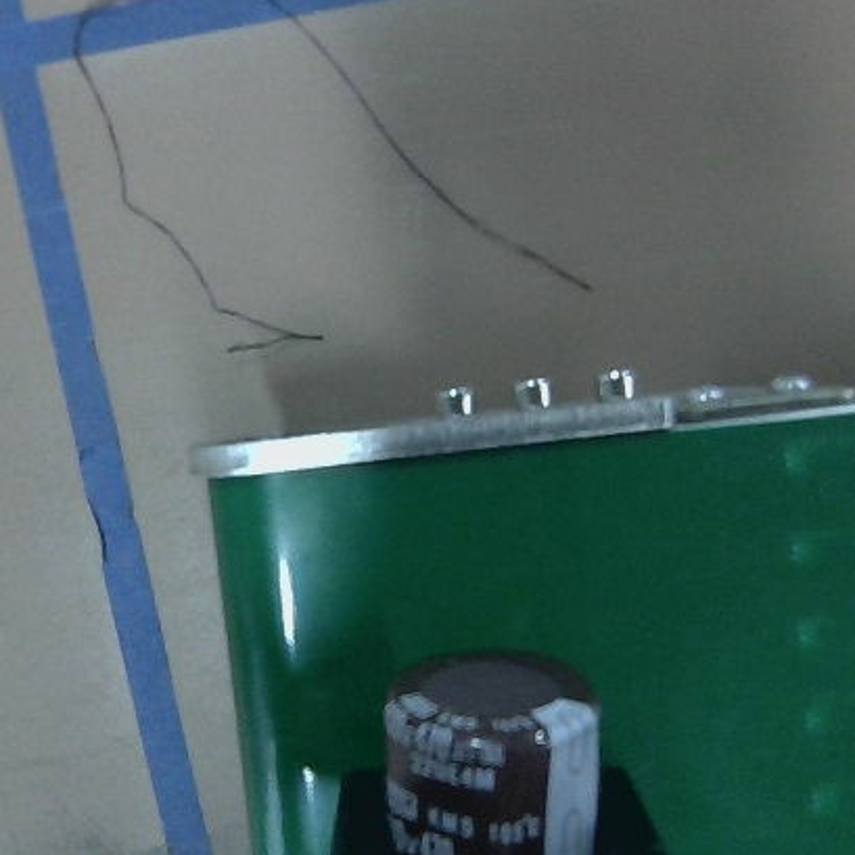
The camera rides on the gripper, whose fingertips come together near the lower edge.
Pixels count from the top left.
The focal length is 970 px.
Q1. fingertips to the capacitor at <492, 730> under 0.7in?
A1. no

